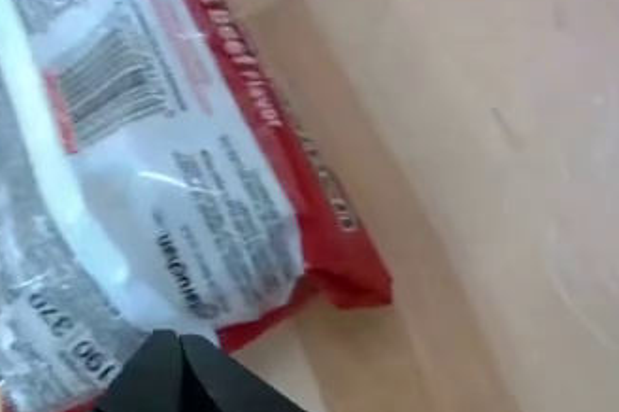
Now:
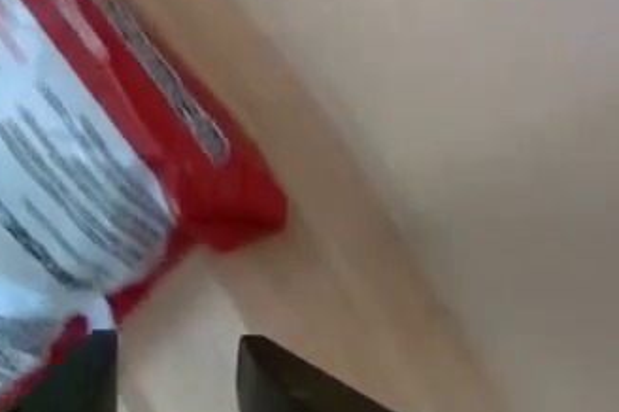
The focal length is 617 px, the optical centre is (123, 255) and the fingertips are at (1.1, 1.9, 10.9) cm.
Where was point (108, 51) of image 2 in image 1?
[279, 125]
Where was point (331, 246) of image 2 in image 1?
[414, 334]
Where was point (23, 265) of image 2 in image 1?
[162, 279]
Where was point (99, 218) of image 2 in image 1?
[242, 254]
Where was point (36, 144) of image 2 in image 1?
[209, 181]
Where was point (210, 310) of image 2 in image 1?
[286, 375]
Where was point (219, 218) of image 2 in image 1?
[341, 278]
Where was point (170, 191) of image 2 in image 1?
[306, 247]
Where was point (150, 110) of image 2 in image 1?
[304, 178]
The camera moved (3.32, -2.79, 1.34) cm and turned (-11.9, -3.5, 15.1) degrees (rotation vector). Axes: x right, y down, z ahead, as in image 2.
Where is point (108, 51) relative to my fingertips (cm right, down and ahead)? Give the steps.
Match in image 1: (279, 125)
Lens distortion: small
Without the rotation = (279, 125) rotated by (11.9, 3.5, -15.1) degrees = (272, -65)
Parallax in x = 272 - 108 = 164 px
Pixels from centre = 272 - 123 = 149 px
Depth = (focal length * move right - pixels from centre * move ahead) / parallax = (617 * 3.32 - 149 * 1.34) / 164 = (2048.44 - 199.66) / 164 = 1848.78 / 164 = 11.3 cm
Right of the camera = (x - centre x) * depth / focal length = (108 - 123) * 11.3 / 617 = -0.3 cm
Down from the camera = (y - centre y) * depth / focal length = (51 - 255) * 11.3 / 617 = -3.7 cm
From the fingertips = (right, down, depth) - fingertips = (-0.3, -3.7, 11.3) - (1.1, 1.9, 10.9) = (-1.4, -5.6, 0.4) cm
Is that point where the fingertips would close? no
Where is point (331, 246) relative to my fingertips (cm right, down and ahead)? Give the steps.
Match in image 1: (414, 334)
Lens distortion: small
Without the rotation = (414, 334) rotated by (11.9, 3.5, -15.1) degrees = (458, 120)
Parallax in x = 458 - 331 = 127 px
Pixels from centre = 458 - 123 = 335 px
Depth = (focal length * move right - pixels from centre * move ahead) / parallax = (617 * 3.32 - 335 * 1.34) / 127 = (2048.44 - 448.9) / 127 = 1599.54 / 127 = 12.6 cm
Right of the camera = (x - centre x) * depth / focal length = (331 - 123) * 12.6 / 617 = 4.2 cm
Down from the camera = (y - centre y) * depth / focal length = (246 - 255) * 12.6 / 617 = -0.2 cm
From the fingertips = (right, down, depth) - fingertips = (4.2, -0.2, 12.6) - (1.1, 1.9, 10.9) = (3.1, -2.1, 1.7) cm
Is that point where the fingertips would close? no
